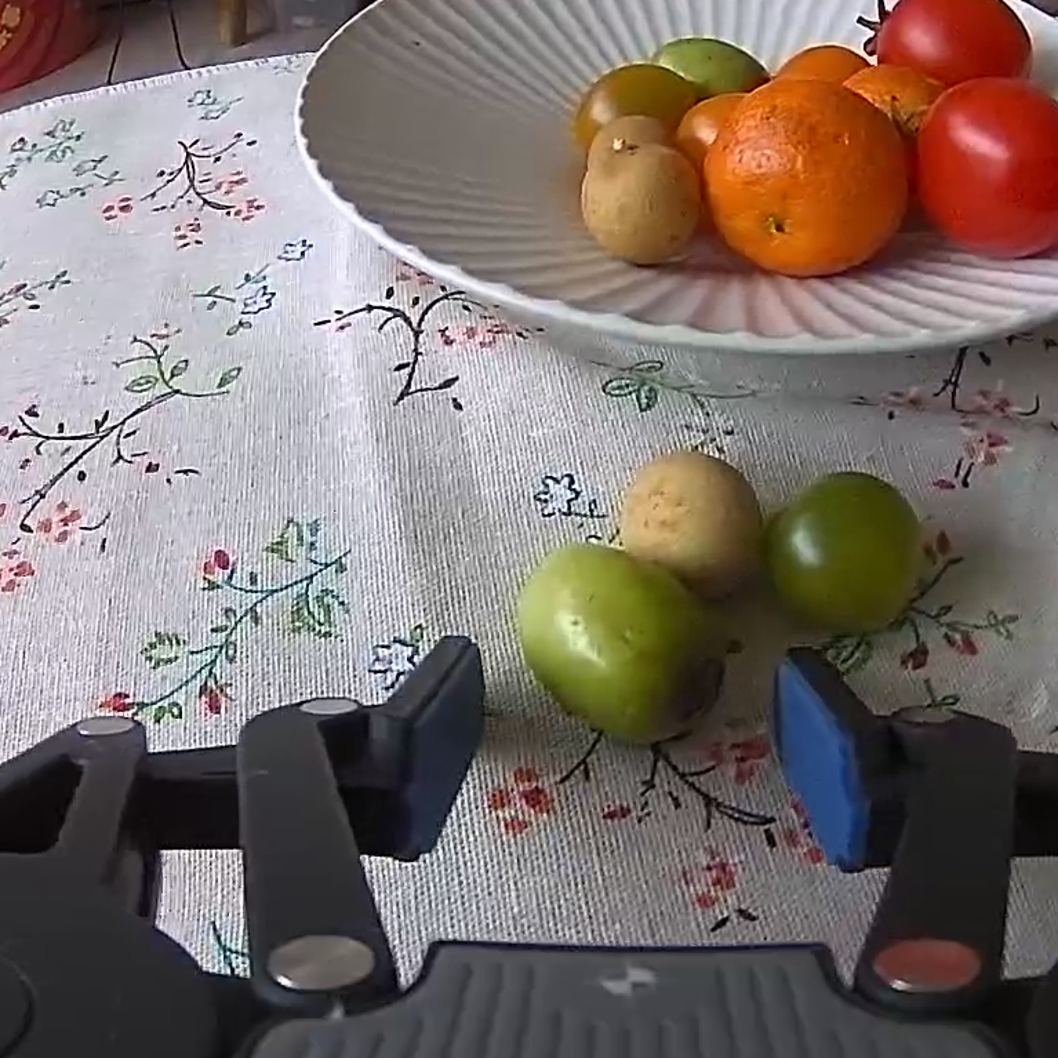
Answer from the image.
In a horizontally flipped copy of this photo, which side would the pale green fruit at pixel (621,640) be on compared with the dark green fruit at pixel (846,551), right or left?
Right.
Gust hitting the dark green fruit at pixel (846,551) on its centre-facing side: would it move left or right in the photo?
Right.
If a spotlight crossed the photo starting at the left edge, would it light the tan round fruit at pixel (694,523) before or after lighting the centre?
After.
